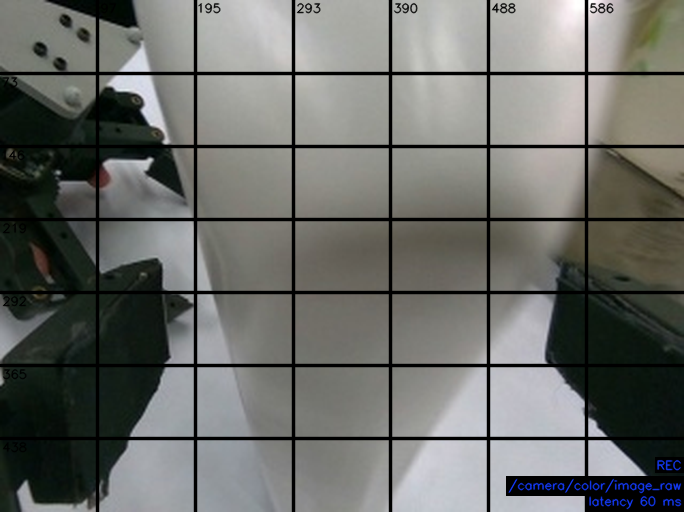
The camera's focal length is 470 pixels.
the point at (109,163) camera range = 30.3 centimetres.
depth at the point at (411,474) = 19.6 centimetres.
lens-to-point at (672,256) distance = 20.3 centimetres.
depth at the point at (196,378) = 21.6 centimetres.
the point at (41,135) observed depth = 18.0 centimetres.
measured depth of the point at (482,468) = 19.8 centimetres.
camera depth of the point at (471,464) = 19.9 centimetres.
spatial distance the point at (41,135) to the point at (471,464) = 22.4 centimetres.
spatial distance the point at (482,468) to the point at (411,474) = 3.0 centimetres.
